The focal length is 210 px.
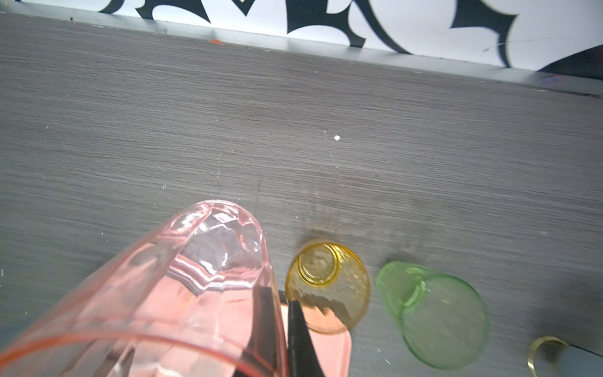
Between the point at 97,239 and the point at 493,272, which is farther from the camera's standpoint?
the point at 97,239

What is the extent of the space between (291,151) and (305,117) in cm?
5.2

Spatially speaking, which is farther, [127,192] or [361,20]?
[127,192]

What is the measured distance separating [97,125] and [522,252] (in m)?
0.636

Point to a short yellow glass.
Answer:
(327, 283)

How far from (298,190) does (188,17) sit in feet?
1.009

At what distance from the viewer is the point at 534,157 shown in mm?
297

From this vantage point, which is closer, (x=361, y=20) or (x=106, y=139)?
(x=361, y=20)

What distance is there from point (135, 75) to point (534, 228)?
2.010 feet

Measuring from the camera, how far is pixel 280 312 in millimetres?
203

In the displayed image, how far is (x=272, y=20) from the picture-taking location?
31.2 cm

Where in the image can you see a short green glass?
(437, 319)

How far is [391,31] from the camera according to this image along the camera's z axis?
0.973 feet

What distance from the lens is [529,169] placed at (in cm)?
29.6

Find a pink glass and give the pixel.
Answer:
(182,294)

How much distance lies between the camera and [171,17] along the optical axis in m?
0.337

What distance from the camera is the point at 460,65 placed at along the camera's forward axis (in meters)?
0.319

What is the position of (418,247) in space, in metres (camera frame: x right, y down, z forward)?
(0.182, 0.075, 0.296)

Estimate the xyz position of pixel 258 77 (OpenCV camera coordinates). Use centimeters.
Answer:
(-4.5, -15.8, 31.5)

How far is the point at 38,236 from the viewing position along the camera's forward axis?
1.033 ft
